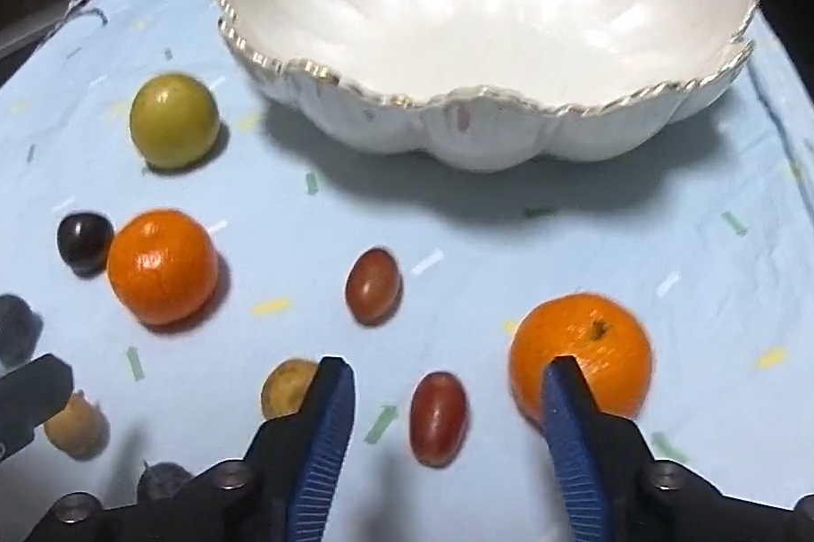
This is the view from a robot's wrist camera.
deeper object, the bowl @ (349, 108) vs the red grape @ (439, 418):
the bowl
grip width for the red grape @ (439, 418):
2 centimeters
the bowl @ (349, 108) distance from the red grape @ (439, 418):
11 centimeters
